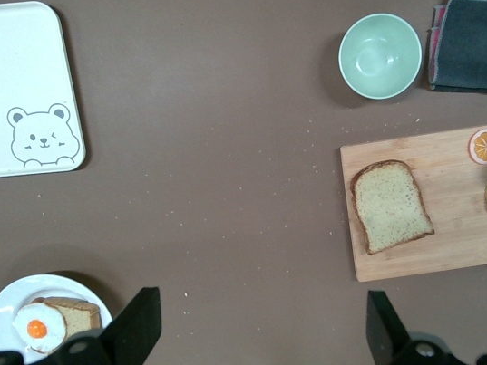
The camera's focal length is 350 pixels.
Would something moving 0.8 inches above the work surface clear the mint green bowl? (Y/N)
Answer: N
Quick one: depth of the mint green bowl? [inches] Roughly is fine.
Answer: About 21 inches
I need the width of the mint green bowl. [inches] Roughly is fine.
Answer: About 5 inches
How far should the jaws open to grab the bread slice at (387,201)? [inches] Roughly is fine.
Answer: About 4 inches
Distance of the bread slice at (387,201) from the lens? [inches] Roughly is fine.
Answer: About 23 inches
